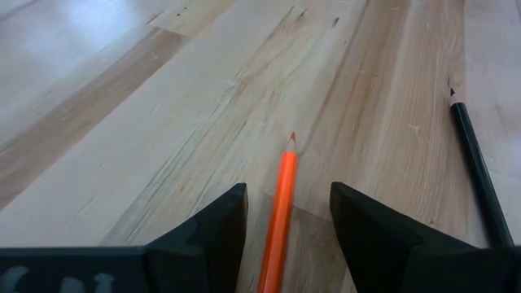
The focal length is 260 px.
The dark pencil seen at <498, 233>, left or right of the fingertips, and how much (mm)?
85 millimeters to the right, approximately.

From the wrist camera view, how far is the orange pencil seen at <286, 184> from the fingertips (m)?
0.005 meters away.

